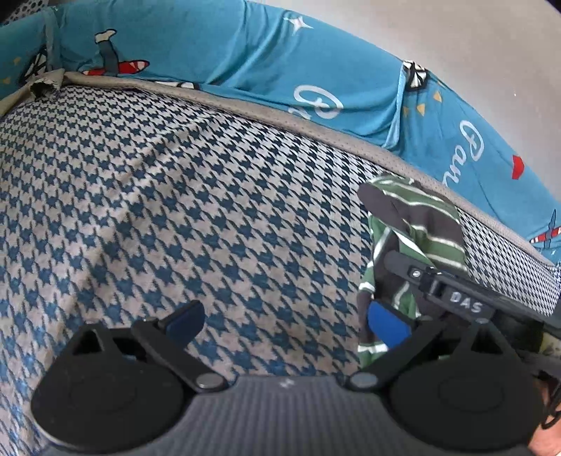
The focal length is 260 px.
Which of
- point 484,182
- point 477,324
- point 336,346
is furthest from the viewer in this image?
point 484,182

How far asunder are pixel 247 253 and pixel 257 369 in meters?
0.097

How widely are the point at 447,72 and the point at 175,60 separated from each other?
1.670ft

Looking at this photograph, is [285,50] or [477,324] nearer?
[477,324]

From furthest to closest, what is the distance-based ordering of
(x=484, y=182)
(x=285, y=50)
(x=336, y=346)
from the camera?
(x=484, y=182) → (x=285, y=50) → (x=336, y=346)

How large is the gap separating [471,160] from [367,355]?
0.436m

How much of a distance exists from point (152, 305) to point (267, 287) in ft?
0.297

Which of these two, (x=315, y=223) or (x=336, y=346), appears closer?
(x=336, y=346)

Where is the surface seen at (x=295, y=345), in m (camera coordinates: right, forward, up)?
(0.006, 0.184, -0.078)

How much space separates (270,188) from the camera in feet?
0.897

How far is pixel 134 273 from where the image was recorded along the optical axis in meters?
0.172

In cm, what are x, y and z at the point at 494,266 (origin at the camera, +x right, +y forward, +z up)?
(36.7, 35.4, -4.4)

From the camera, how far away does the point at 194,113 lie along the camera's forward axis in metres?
0.316

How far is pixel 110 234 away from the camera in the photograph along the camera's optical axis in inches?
6.95

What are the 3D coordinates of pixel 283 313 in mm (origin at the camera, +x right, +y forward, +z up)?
(-3, 198, -56)

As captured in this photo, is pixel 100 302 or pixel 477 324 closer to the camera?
pixel 477 324

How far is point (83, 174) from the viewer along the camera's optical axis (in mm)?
201

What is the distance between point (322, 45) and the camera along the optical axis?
1.026 feet

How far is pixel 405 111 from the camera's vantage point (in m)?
0.355

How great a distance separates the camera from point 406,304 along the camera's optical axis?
0.235m

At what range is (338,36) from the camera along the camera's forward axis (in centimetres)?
30.6

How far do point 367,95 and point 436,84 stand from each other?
0.459ft
